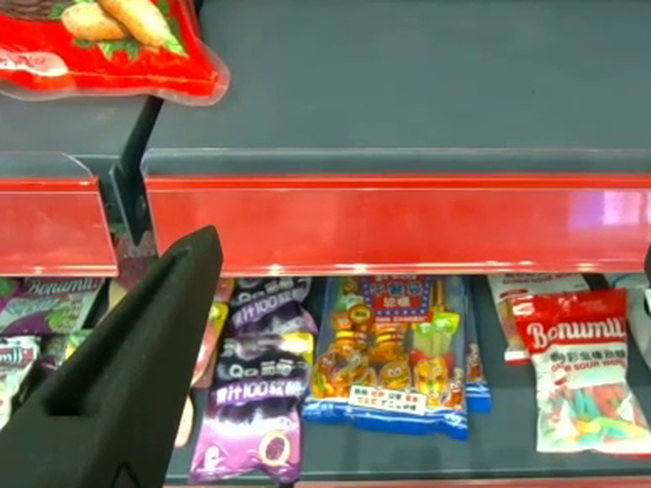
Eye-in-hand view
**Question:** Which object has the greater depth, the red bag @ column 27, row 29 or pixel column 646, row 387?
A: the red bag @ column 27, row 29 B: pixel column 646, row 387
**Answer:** B: pixel column 646, row 387

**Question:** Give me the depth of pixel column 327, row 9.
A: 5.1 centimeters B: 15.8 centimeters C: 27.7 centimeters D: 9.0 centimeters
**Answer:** C: 27.7 centimeters

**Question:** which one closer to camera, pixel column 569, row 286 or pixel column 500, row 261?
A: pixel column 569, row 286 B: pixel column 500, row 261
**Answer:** B: pixel column 500, row 261

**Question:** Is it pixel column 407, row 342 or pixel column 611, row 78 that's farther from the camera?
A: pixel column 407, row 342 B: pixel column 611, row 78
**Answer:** A: pixel column 407, row 342

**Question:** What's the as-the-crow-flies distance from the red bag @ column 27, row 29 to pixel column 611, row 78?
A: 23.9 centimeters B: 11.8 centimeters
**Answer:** A: 23.9 centimeters

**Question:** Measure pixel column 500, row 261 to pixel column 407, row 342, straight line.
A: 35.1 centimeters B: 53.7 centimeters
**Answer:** A: 35.1 centimeters

